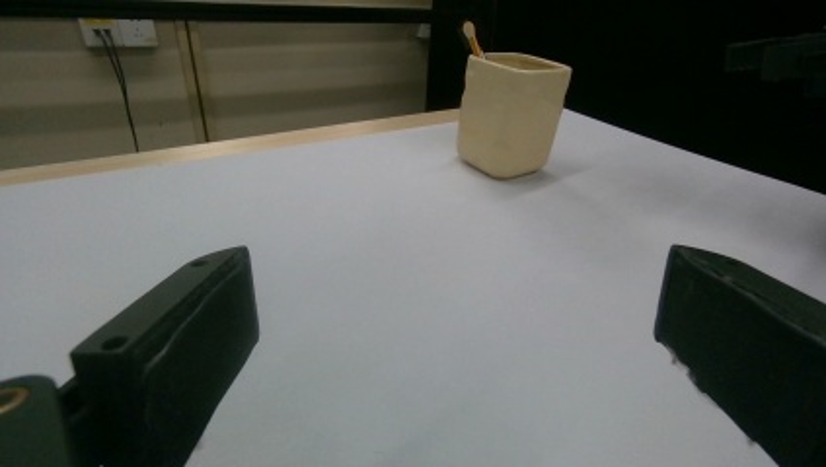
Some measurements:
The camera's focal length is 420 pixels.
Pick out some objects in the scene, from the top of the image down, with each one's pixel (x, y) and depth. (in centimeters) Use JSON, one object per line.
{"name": "white wall socket", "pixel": [121, 32], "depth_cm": 116.2}
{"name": "beige ceramic cup", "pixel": [513, 104], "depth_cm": 39.2}

